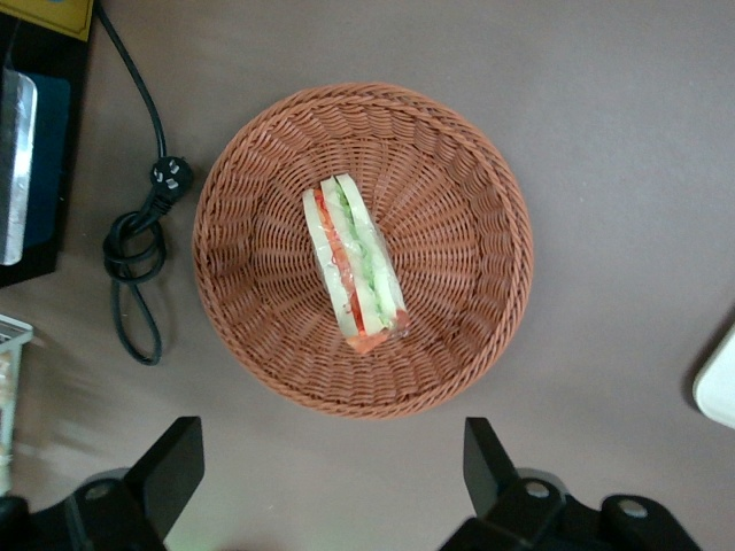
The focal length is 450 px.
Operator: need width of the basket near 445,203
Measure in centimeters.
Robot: 28.8 cm or so.
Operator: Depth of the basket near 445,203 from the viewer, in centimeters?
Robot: It's 39.5 cm away.
